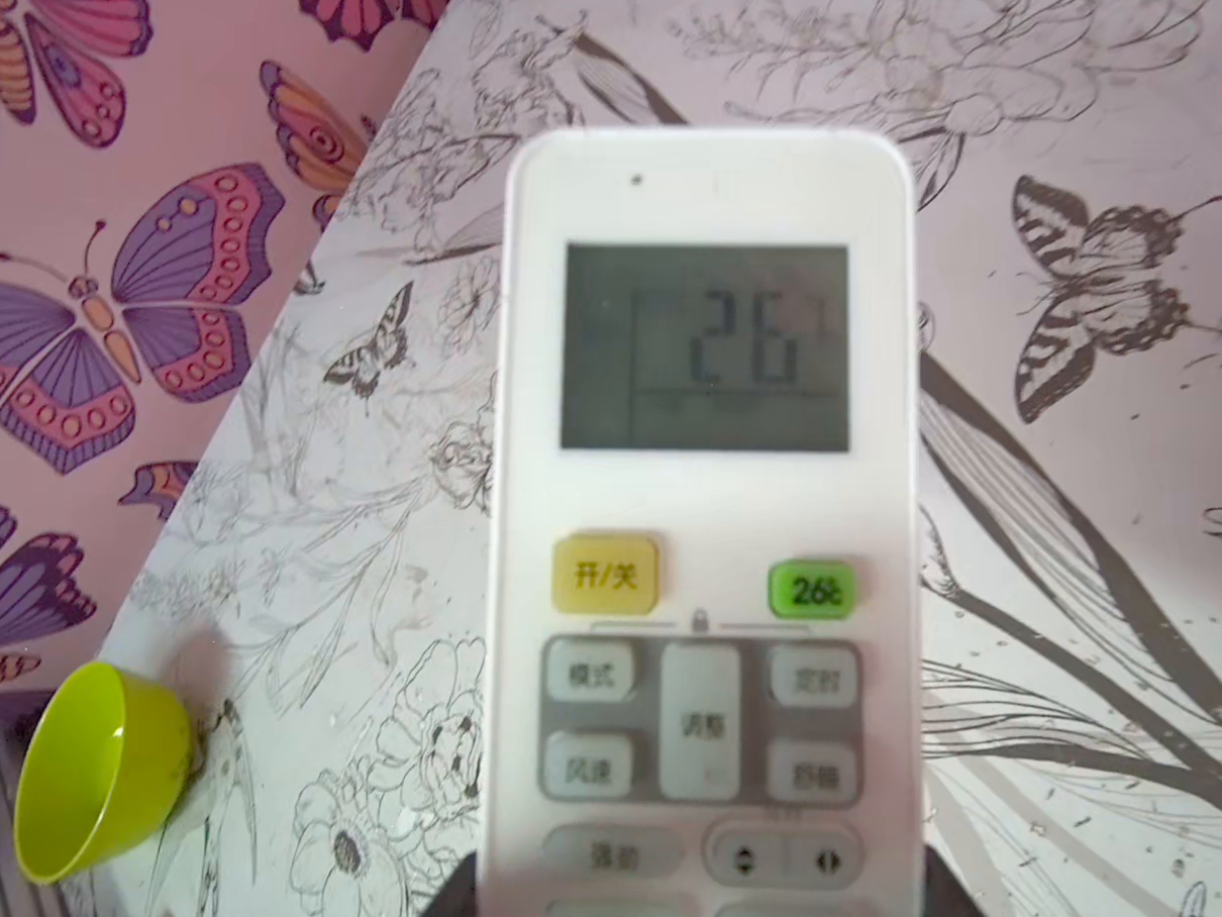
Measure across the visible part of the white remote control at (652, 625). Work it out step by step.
Real span ≈ 5.4 cm
Edges: (488, 625), (919, 625)
Span in the image = 919 - 488 = 431 px
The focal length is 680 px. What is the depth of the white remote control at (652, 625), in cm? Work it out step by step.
Depth = focal length · real span / span in the image = 680 · 5.4 / 431 = 8.5 cm
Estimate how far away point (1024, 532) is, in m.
0.24
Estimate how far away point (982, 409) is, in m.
0.26
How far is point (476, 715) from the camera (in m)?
0.33
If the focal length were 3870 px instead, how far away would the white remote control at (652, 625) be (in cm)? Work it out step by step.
Depth = focal length · real span / span in the image = 3870 · 5.4 / 431 = 48.5 cm
